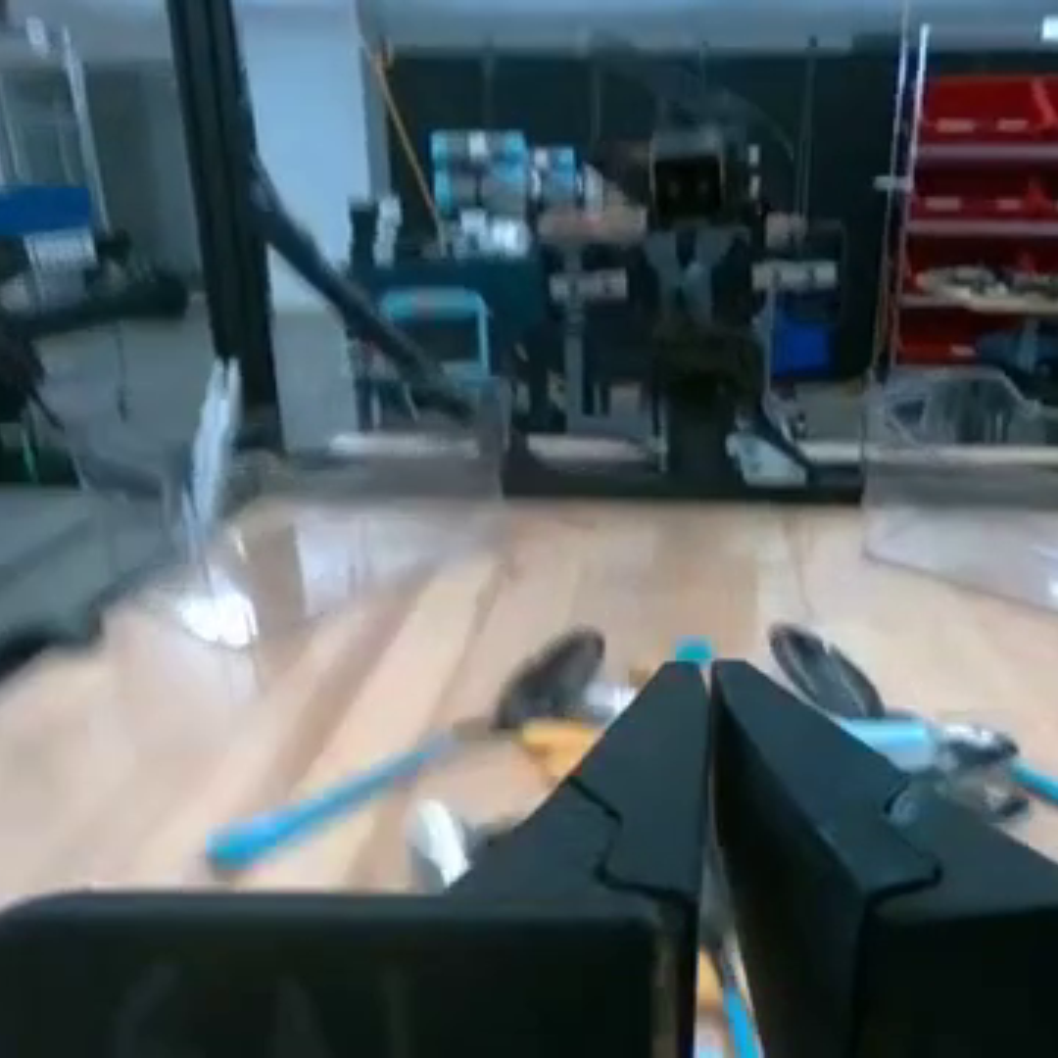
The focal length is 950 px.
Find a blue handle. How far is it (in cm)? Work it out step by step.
Location: (248, 839)
Edges: (208, 860), (437, 759)
Apparent size = √((437 − 208)² + (860 − 759)²) = 250 px
Physical size ≈ 10.0 cm
Distance from the camera = focal length × physical size / apparent size = 950 × 10.0 / 250 = 38.0 cm
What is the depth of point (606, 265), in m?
0.58
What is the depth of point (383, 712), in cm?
45.5
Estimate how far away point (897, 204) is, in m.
3.94
